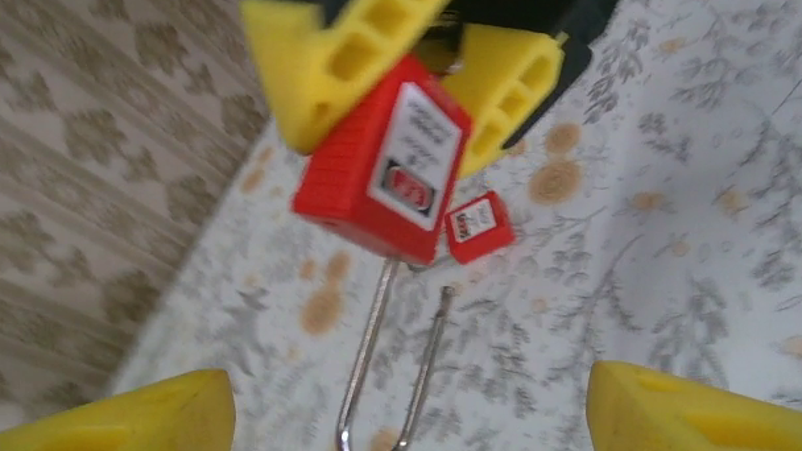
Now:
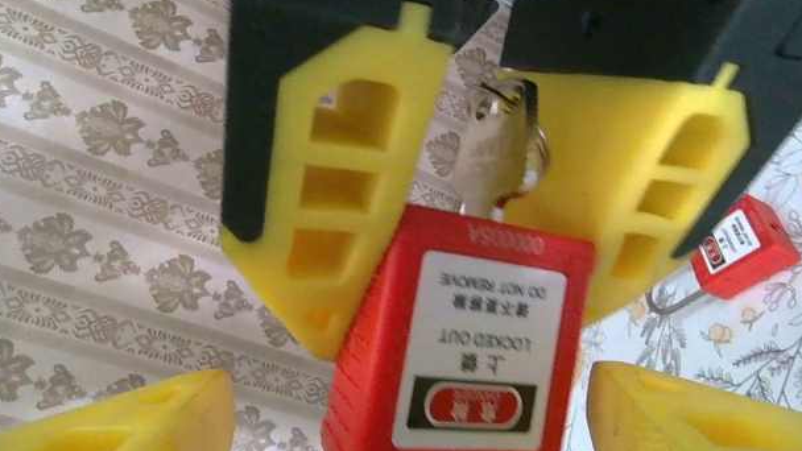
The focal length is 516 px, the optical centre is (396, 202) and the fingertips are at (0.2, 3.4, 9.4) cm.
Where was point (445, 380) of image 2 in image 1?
[399, 165]
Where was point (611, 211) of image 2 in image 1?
[486, 103]
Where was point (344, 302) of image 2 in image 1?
[343, 105]
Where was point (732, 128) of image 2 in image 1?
[553, 72]
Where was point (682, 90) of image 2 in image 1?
[541, 39]
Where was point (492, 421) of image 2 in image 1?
[414, 202]
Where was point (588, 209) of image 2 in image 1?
[474, 100]
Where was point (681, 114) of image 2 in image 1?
[536, 53]
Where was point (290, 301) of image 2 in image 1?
[312, 90]
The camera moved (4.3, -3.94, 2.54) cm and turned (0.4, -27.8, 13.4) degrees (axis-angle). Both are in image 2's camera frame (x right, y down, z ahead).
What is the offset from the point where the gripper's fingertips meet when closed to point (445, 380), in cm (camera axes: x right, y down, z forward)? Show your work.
In image 1: (399, 165)
Lens distortion: small
With the camera's turn undone = (399, 165) rotated by (-0.4, 27.8, -13.4) degrees = (659, 132)
Shift in y = 132 - 380 = -248 px
Pixels from centre = 132 - 202 = -70 px
Depth = (focal length * move down - pixels from centre * move ahead) / shift = (516 * (-3.94) - (-70) * 2.54) / (-248) = (-2033.04 - (-177.8)) / (-248) = -1855.24 / (-248) = 7.5 cm
Right of the camera = (x - centre x) * depth / focal length = (445 - 396) * 7.5 / 516 = 0.7 cm
Down from the camera = (y - centre y) * depth / focal length = (380 - 202) * 7.5 / 516 = 2.6 cm
From the fingertips = (right, down, depth) - fingertips = (0.7, 2.6, 7.5) - (0.2, 3.4, 9.4) = (0.5, -0.8, -1.9) cm
Would closing now pinch that exact spot? maybe
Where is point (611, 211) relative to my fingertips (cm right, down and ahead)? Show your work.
In image 1: (486, 103)
Lens distortion: small
With the camera's turn undone = (486, 103) rotated by (-0.4, 27.8, -13.4) degrees = (756, 28)
Shift in y = 28 - 211 = -183 px
Pixels from centre = 28 - 202 = -174 px
Depth = (focal length * move down - pixels from centre * move ahead) / shift = (516 * (-3.94) - (-174) * 2.54) / (-183) = (-2033.04 - (-441.96)) / (-183) = -1591.08 / (-183) = 8.7 cm
Right of the camera = (x - centre x) * depth / focal length = (611 - 396) * 8.7 / 516 = 3.6 cm
Down from the camera = (y - centre y) * depth / focal length = (211 - 202) * 8.7 / 516 = 0.2 cm
From the fingertips = (right, down, depth) - fingertips = (3.6, 0.2, 8.7) - (0.2, 3.4, 9.4) = (3.4, -3.2, -0.7) cm
Would closing now pinch that exact spot? no
